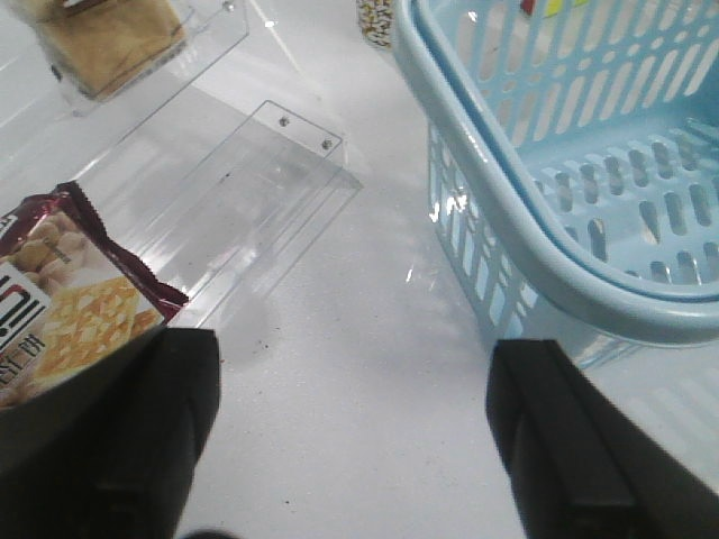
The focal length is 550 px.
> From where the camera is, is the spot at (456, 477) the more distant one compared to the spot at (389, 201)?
No
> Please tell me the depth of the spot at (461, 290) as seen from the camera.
15.6 in
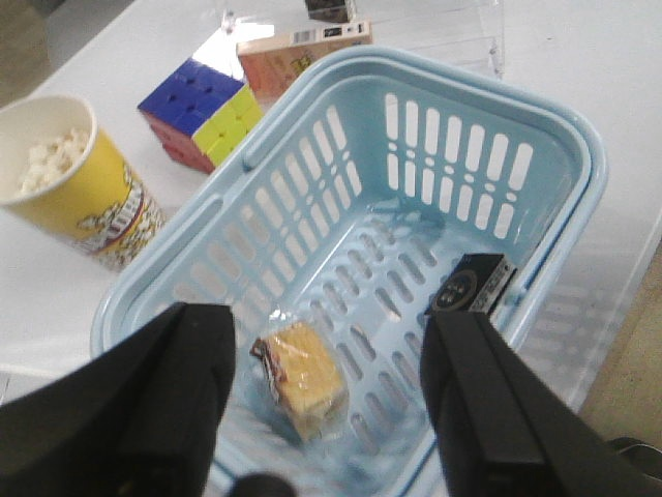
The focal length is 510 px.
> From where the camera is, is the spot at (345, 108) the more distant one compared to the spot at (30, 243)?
No
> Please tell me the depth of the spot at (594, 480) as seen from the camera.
2.6 in
